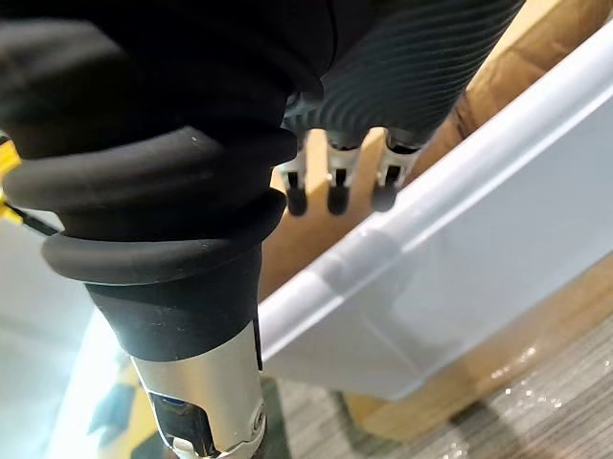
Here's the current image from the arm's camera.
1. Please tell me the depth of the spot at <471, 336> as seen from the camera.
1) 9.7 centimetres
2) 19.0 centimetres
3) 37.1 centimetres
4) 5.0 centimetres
3
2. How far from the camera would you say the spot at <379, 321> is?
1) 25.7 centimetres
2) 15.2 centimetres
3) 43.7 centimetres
1
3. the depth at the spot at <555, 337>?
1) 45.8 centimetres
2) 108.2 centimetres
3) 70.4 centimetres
1
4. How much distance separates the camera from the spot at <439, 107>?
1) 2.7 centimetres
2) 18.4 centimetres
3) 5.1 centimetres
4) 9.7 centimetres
4
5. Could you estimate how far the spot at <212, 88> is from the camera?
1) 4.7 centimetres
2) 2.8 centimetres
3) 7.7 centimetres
1
